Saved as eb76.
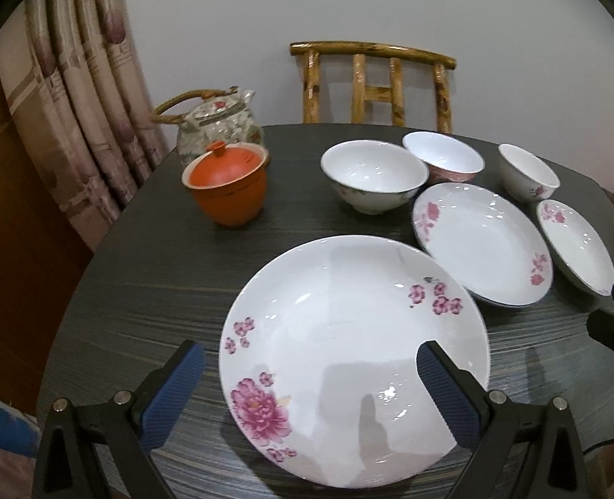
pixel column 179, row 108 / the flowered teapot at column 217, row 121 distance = 20.7 in
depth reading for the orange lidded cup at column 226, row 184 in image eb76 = 8.4 in
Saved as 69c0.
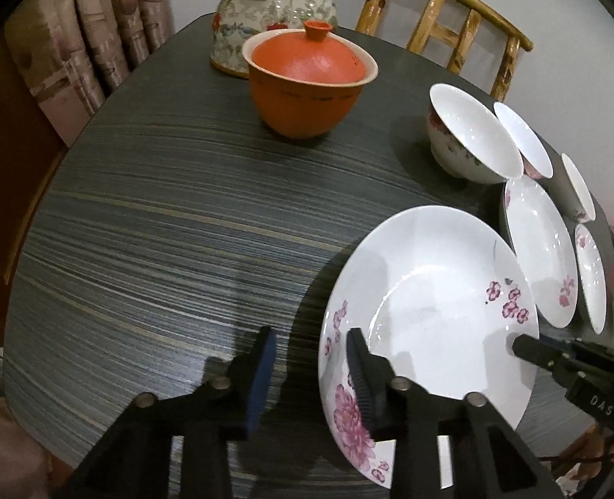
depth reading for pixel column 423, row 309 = 6.1 in
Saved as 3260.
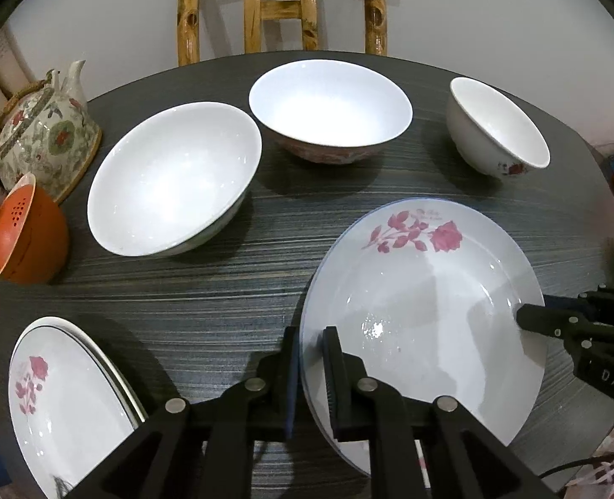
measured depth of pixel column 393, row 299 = 5.6 in
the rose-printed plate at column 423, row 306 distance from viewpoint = 5.7 in
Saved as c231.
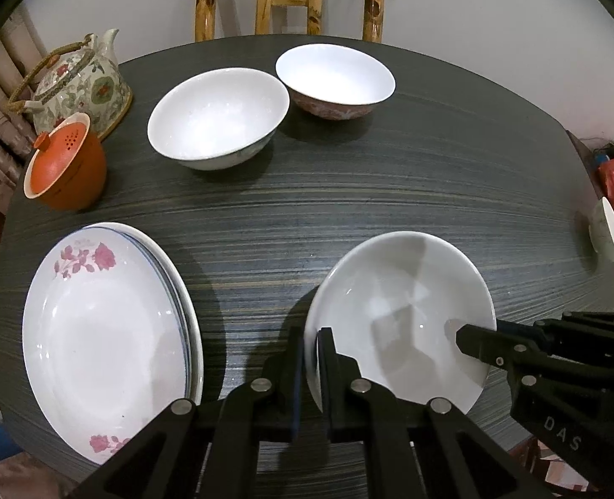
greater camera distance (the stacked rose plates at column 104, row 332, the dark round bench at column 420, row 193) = The dark round bench
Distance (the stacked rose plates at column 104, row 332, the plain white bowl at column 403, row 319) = 8.0 in
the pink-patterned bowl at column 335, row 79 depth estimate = 8.7 in
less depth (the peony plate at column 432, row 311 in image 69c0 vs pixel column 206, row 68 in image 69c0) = The peony plate at column 432, row 311 in image 69c0
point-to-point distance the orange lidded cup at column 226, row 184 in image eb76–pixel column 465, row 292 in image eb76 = 8.4 in
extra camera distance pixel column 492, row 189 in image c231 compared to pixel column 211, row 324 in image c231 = 2.4 in
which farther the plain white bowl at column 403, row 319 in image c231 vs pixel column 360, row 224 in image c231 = Pixel column 360, row 224 in image c231
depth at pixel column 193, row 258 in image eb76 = 10.4 in
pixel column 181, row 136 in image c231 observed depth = 6.8 in
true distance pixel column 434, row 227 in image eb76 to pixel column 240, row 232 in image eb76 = 8.3 in
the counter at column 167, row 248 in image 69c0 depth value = 5.8 in
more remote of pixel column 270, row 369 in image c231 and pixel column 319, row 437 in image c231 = Pixel column 319, row 437 in image c231
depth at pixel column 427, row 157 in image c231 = 8.8 in
